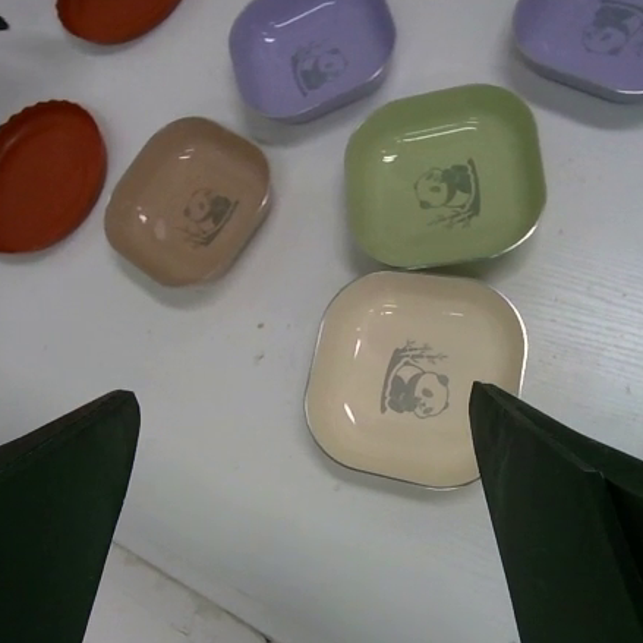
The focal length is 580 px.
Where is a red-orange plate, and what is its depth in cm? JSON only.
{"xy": [35, 180], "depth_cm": 59.9}
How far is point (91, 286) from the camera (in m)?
0.54
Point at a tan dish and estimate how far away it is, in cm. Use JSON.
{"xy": [189, 204], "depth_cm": 52.8}
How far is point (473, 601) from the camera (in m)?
0.37
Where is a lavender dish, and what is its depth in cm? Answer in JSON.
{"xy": [621, 34], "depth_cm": 44.3}
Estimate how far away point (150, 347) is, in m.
0.50
